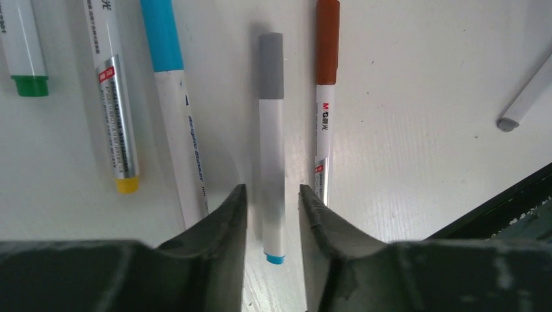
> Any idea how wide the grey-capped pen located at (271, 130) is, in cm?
1.3
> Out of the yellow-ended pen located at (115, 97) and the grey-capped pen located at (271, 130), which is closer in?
yellow-ended pen
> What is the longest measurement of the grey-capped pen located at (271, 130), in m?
0.127
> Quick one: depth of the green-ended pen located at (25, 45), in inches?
3.9
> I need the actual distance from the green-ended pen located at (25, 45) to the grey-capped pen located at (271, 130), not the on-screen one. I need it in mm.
104
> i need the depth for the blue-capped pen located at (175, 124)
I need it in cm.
12.7
